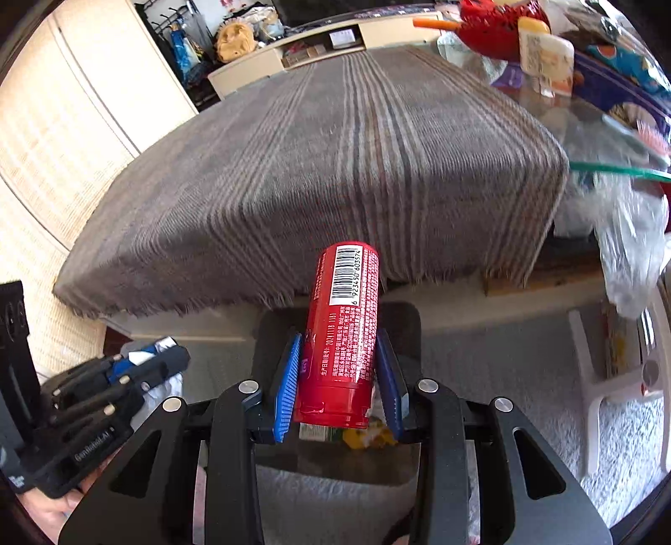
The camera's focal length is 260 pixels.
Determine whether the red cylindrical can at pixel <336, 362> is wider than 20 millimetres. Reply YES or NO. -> YES
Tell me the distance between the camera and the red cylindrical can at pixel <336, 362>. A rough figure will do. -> 101 millimetres
